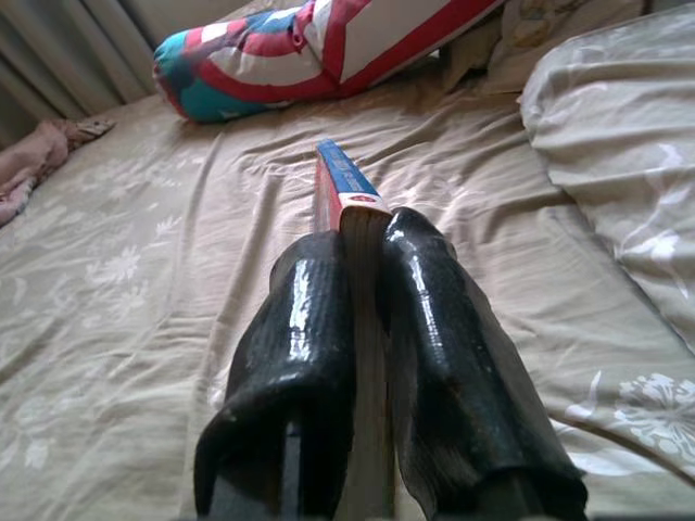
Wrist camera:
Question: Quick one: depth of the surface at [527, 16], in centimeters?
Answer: Maybe 67 centimeters.

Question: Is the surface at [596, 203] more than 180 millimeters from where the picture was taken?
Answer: yes

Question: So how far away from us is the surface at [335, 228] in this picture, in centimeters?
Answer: About 9 centimeters.

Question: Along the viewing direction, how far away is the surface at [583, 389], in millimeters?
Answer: Approximately 317 millimeters.

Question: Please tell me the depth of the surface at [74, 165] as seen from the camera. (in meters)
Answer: I'd say 1.19 meters.

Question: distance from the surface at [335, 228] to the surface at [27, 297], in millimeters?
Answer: roughly 827 millimeters

